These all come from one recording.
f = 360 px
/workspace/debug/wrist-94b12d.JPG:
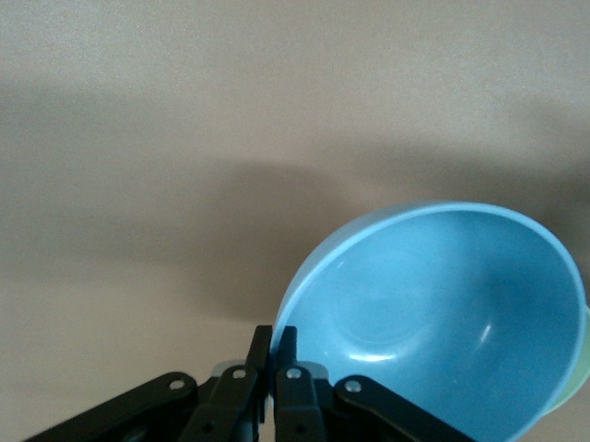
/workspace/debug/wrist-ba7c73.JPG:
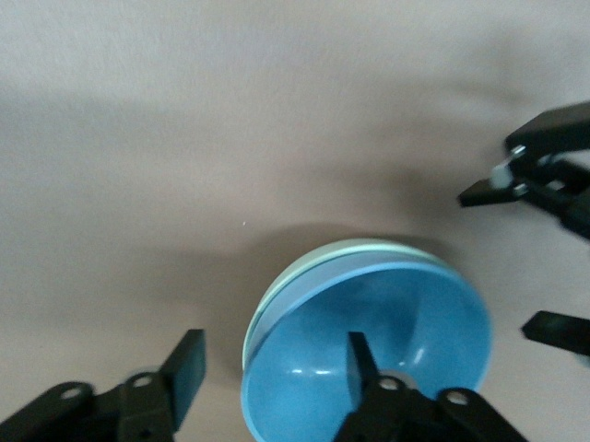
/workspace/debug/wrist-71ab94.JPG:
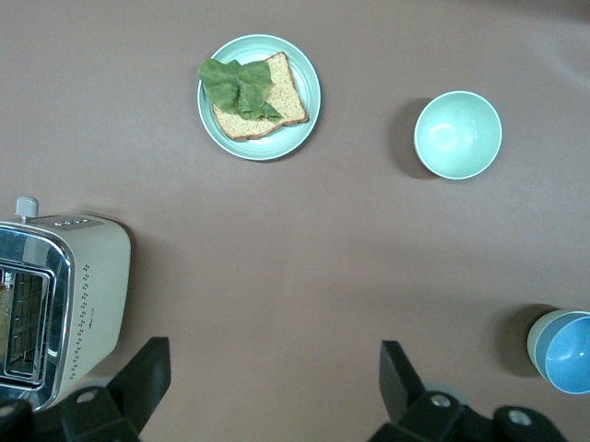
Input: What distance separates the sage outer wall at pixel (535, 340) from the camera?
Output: 59.2 cm.
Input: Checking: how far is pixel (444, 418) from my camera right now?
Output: 9.7 cm.
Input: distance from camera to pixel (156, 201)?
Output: 62.0 cm.
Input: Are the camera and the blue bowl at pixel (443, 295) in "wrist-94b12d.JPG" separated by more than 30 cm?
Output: No.
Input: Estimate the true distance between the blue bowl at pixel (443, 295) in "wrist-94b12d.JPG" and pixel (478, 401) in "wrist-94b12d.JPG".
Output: 5.4 cm.
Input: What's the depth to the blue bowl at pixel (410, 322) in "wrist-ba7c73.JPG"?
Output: 23.2 cm.
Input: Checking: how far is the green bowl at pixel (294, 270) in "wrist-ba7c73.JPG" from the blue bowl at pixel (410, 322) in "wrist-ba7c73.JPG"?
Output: 9.8 cm.
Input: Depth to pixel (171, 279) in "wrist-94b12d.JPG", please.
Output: 29.8 cm.
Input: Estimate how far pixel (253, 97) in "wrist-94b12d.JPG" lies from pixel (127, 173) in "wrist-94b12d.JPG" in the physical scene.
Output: 11.1 cm.
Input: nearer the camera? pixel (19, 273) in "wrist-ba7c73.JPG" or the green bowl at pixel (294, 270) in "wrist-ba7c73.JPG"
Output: The green bowl at pixel (294, 270) in "wrist-ba7c73.JPG".
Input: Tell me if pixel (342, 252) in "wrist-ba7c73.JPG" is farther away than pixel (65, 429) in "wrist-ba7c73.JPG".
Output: Yes.
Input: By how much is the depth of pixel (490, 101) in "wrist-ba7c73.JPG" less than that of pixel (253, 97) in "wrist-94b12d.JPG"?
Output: 3.9 cm.
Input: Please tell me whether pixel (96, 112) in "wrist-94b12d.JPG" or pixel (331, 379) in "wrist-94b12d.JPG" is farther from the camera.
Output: Pixel (96, 112) in "wrist-94b12d.JPG".
